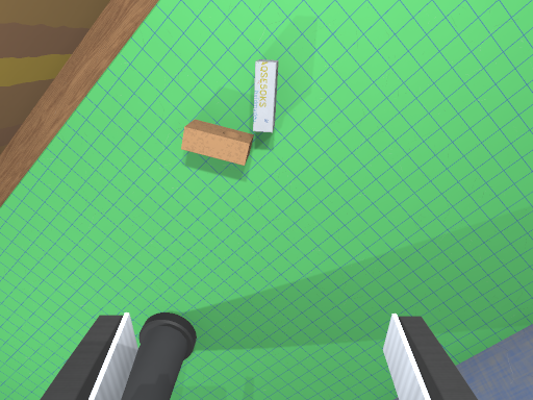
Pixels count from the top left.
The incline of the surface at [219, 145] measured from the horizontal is 0°.
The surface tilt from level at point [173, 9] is 0°.
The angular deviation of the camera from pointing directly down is 24°.
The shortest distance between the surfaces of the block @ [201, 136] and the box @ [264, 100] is 1.5 centimeters.
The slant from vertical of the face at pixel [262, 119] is 90°.
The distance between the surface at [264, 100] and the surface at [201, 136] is 8.5 centimeters.
